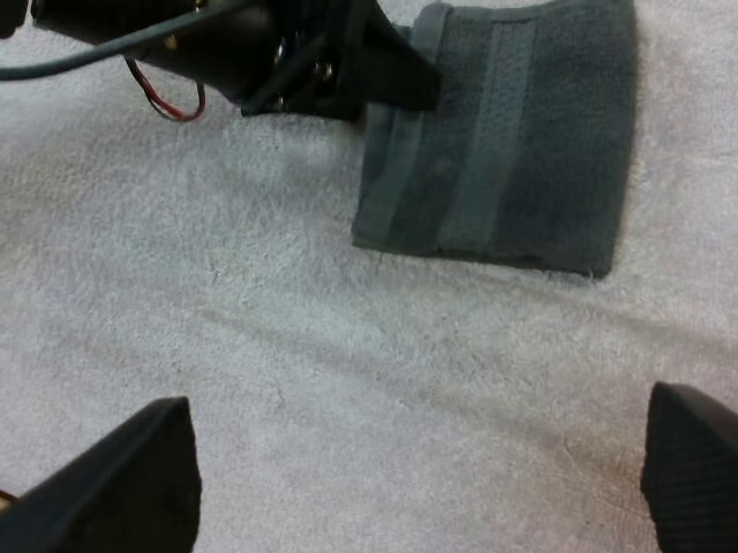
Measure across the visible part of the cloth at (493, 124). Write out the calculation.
True size ~ 14.6 cm
Opposite edges: (370, 110), (632, 140)
Size in the image = sqrt((632 - 370)**2 + (140 - 110)**2) = 264 px
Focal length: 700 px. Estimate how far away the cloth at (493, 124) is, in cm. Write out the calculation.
Depth = focal length * true size / size in the image = 700 * 14.6 / 264 = 38.7 cm
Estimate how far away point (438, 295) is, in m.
0.40
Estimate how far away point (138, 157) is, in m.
0.48
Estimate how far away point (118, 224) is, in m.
0.47
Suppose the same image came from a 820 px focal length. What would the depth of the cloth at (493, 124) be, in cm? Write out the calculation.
Depth = focal length * true size / size in the image = 820 * 14.6 / 264 = 45.3 cm
